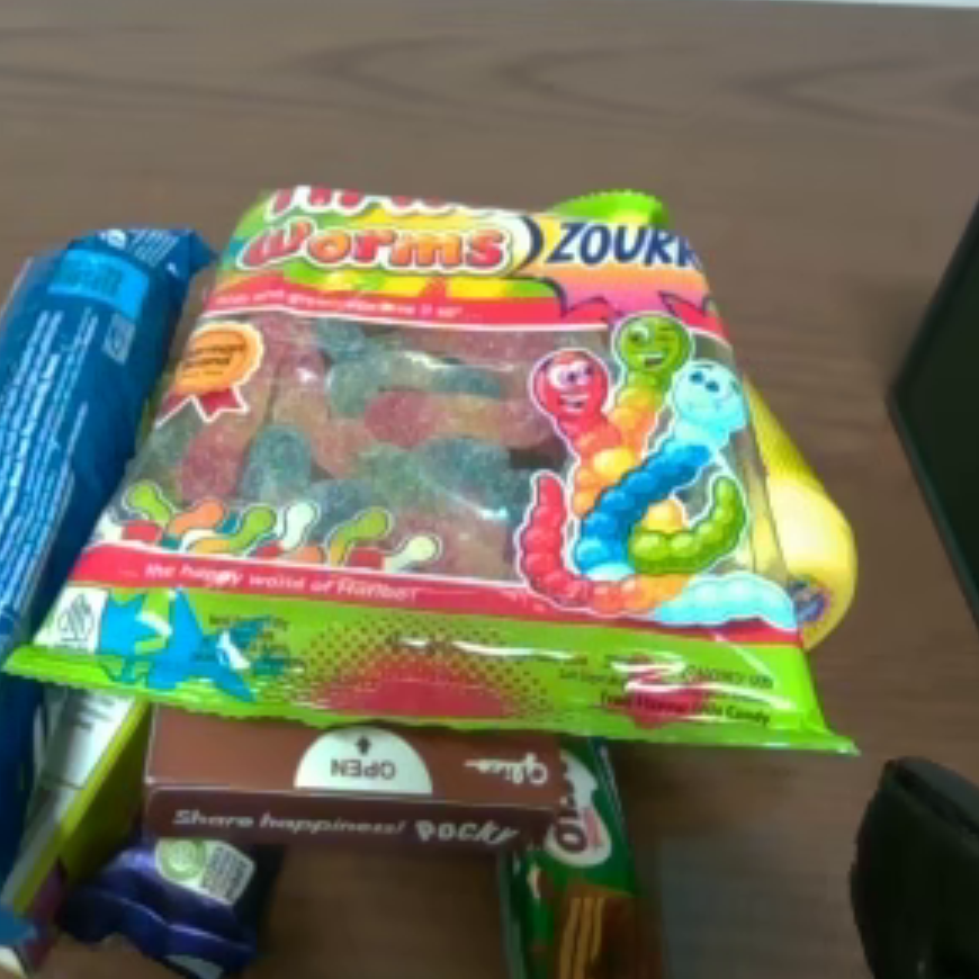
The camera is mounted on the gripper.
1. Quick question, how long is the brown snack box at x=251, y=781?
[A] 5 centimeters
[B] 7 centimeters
B
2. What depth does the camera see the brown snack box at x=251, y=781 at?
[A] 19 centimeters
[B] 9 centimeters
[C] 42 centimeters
A
